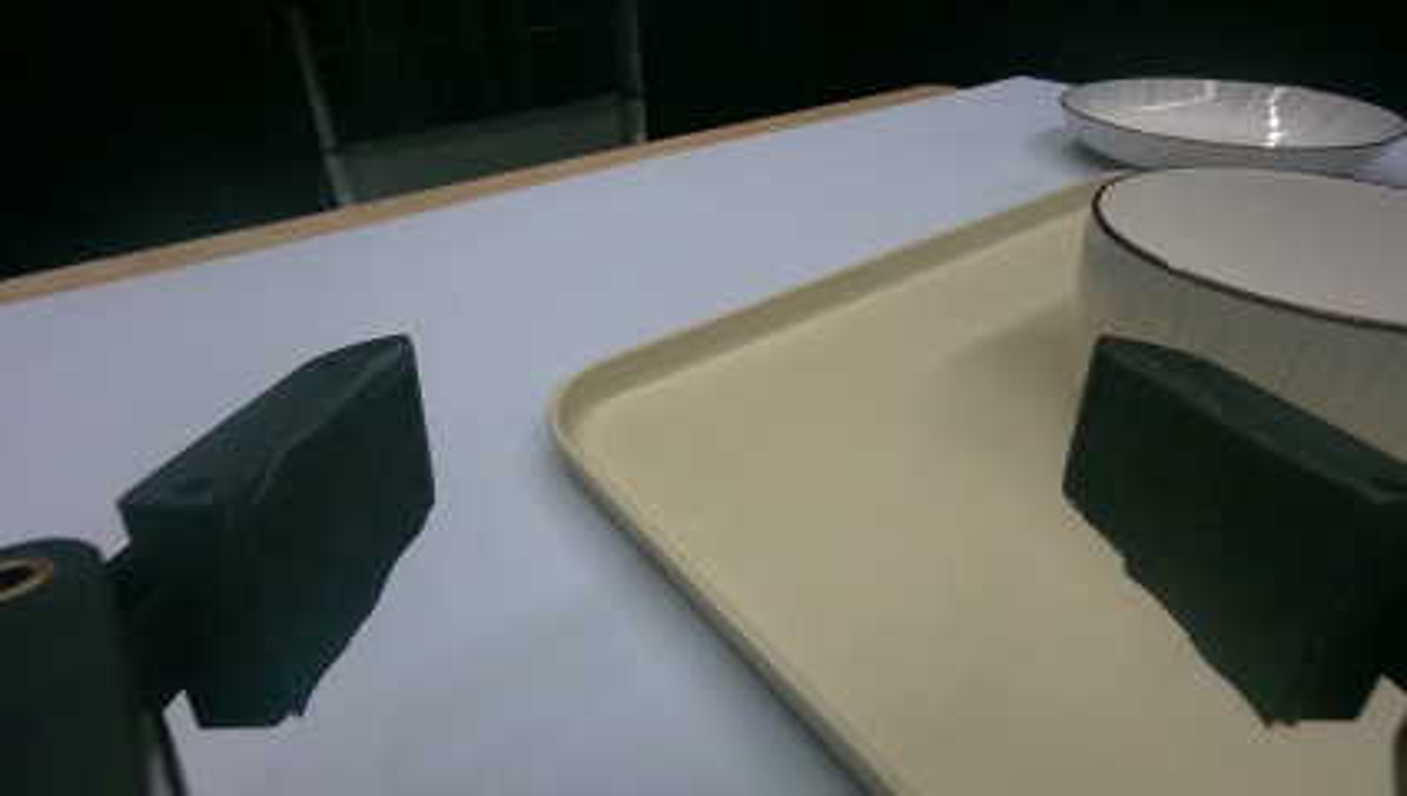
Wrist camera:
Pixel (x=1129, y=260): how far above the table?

0.060 m

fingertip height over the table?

0.084 m

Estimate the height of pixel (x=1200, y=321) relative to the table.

0.052 m

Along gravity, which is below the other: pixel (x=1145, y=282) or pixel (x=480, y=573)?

Pixel (x=480, y=573)

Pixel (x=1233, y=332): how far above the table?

0.052 m

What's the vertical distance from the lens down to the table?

0.141 m

